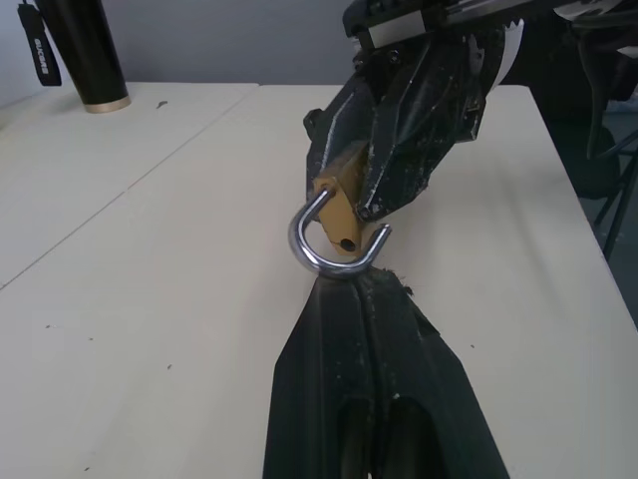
Q: Please report the distance between the lens and the shackle at (321, 263). Report lengths in cm.
A: 8.7 cm
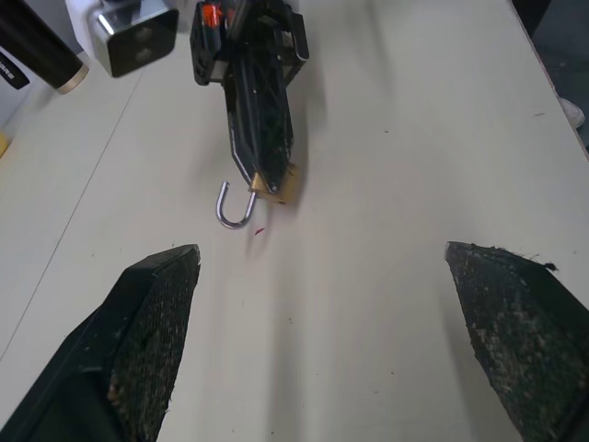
Q: Please report the distance between the lens and the brass padlock at (287, 191). Report lengths in cm.
A: 20.1 cm
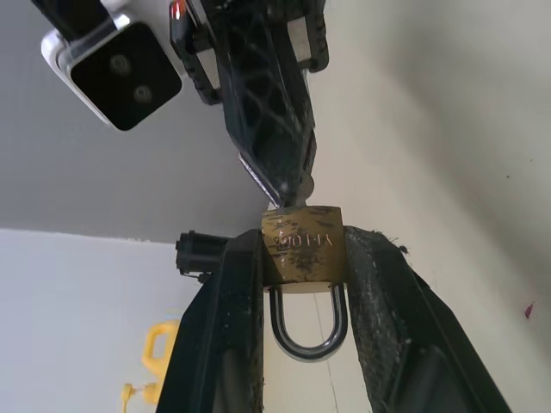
Q: Please report the distance between the lens and the padlock at (302, 248). Report lengths in cm.
A: 9.0 cm
